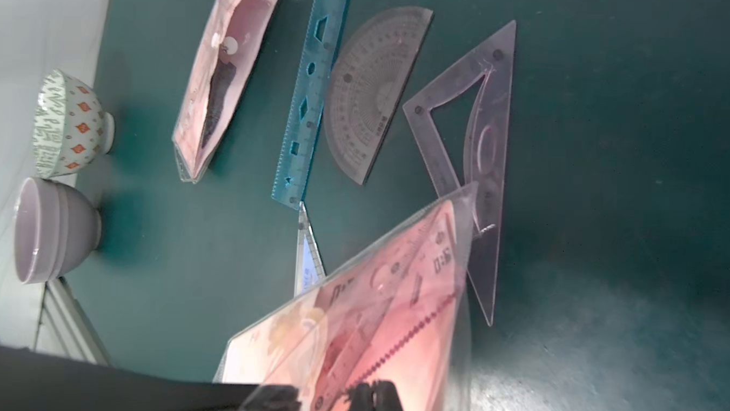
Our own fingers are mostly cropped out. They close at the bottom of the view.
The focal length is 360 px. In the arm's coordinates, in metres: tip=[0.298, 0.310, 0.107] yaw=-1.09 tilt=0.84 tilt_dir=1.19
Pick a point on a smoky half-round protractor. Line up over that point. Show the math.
Smoky half-round protractor: pixel (374, 90)
Going straight down, the gripper lands at: (486, 338)
Offset right in the image ≈ -0.063 m
Offset up in the image ≈ 0.129 m
Image right, in the arm's axes = (cos(yaw), sin(yaw)) = (cos(-1.09), sin(-1.09)) = (0.462, -0.887)
Image up, in the arm's axes = (-sin(yaw), cos(yaw)) = (0.887, 0.462)
Move = offset right * image right + offset up * image up = -0.063 * (0.462, -0.887) + 0.129 * (0.887, 0.462) = (0.085, 0.115) m
Goal = tip + move = (0.298, 0.310) + (0.085, 0.115) = (0.383, 0.425) m
Distance to move = sqrt(0.085^2 + 0.115^2) = 0.143 m
Lined up already (within 0.02 m)? 0.143 >= 0.02, so no
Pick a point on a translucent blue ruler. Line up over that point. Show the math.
Translucent blue ruler: pixel (317, 78)
Going straight down, the gripper lands at: (486, 338)
Offset right in the image ≈ -0.109 m
Offset up in the image ≈ 0.147 m
Image right, in the arm's axes = (cos(yaw), sin(yaw)) = (cos(-1.09), sin(-1.09)) = (0.462, -0.887)
Image up, in the arm's axes = (-sin(yaw), cos(yaw)) = (0.887, 0.462)
Move = offset right * image right + offset up * image up = -0.109 * (0.462, -0.887) + 0.147 * (0.887, 0.462) = (0.080, 0.165) m
Goal = tip + move = (0.298, 0.310) + (0.080, 0.165) = (0.378, 0.475) m
Distance to move = sqrt(0.080^2 + 0.165^2) = 0.183 m
Lined up already (within 0.02 m)? 0.183 >= 0.02, so no
